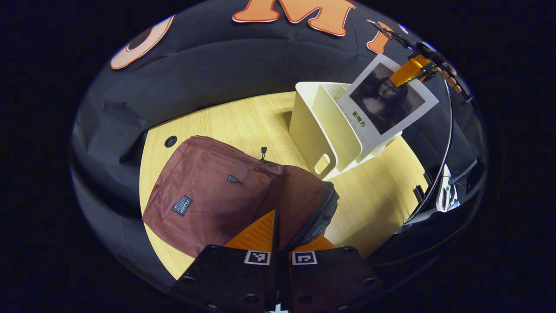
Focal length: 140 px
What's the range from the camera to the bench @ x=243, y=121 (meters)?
0.457
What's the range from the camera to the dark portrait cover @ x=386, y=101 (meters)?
0.203
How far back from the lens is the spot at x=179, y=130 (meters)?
0.400
